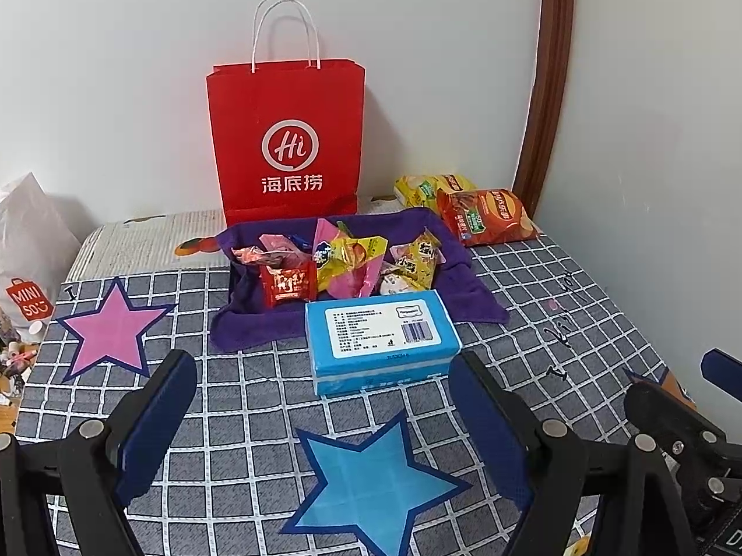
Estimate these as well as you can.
> which one's actually smaller, the blue box @ (382, 340) or the red paper bag @ (285, 120)?
blue box
> Camera directions only: what left/right, up/down and forward/back move takes the red paper bag @ (285, 120) to the blue star @ (372, 490)? Use centimeters. Count left and up and forward as positive.
(-10, -41, -21)
> Consider the white Miniso bag @ (23, 248). Is the purple cloth @ (242, 325) to its right or its left in the image?
right
> in the photo, does the purple cloth @ (242, 325) have to go down or up to get to the orange chip bag @ (479, 217)?
up
> Determine if the white Miniso bag @ (23, 248) sits right or left of the orange chip bag @ (479, 217) in the picture.
left
> Would a robot that picked up the blue star and carried it to the white Miniso bag @ (23, 248) need to move it farther from the camera or closer to the camera?
farther
> In camera terms, the target is the red paper bag @ (285, 120): what left/right, up/down and forward/back move should the blue box @ (382, 340) make to get there? Use centimeters. Positive means left and up and forward.
(11, 28, 14)
